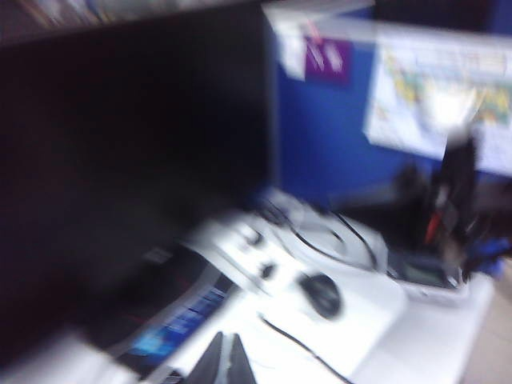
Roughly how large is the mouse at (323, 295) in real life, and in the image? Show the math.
Physical span ≈ 8.7 cm
Edge pixels: (311, 276), (336, 314)
Span in the image = sqrt((336 - 311)^2 + (314 - 276)^2) = 45 px
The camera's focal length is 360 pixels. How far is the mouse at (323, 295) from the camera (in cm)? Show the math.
Depth = focal length * physical span / span in the image = 360 * 8.7 / 45 = 69.6 cm
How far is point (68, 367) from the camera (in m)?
0.611
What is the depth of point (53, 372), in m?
0.604
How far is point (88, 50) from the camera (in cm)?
41.4
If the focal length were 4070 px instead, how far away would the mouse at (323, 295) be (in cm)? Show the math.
Depth = focal length * physical span / span in the image = 4070 * 8.7 / 45 = 786.9 cm
